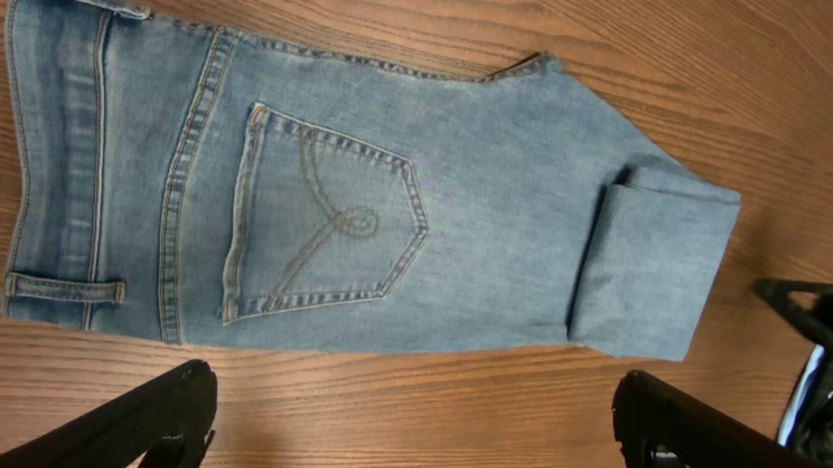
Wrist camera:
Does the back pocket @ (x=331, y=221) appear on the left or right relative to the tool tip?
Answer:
To grasp the back pocket @ (x=331, y=221), the jaws have to slide left.
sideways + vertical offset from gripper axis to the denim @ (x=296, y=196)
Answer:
To center the denim @ (x=296, y=196) on the tool axis, the gripper moves 0.085 m to the left and 0.034 m down.
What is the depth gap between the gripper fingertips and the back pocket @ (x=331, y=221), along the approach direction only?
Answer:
The approach depth from the fingertips to the back pocket @ (x=331, y=221) is about 0.209 m.
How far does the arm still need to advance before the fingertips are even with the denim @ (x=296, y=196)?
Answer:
In the pointing direction, the distance still to close between the jaws and the denim @ (x=296, y=196) is 0.208 m.
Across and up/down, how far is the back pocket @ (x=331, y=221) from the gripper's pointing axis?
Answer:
In gripper coordinates, pointing the fingers straight at the back pocket @ (x=331, y=221) calls for a shift of 0.063 m to the left and 0.054 m down.
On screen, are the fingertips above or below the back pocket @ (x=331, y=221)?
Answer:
The fingertips appear below the back pocket @ (x=331, y=221) in the photo.
